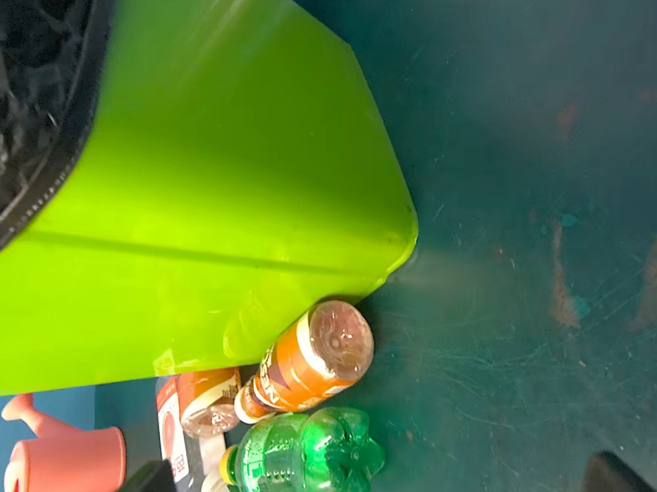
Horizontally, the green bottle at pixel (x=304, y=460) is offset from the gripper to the left.
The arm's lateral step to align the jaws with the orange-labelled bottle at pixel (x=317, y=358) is 28 mm left.
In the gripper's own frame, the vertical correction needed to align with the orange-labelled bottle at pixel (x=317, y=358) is 111 mm down.
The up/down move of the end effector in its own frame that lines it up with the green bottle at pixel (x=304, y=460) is 165 mm down.
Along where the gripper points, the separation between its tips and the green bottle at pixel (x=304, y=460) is 129 mm.
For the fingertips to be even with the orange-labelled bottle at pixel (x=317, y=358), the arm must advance 159 mm.
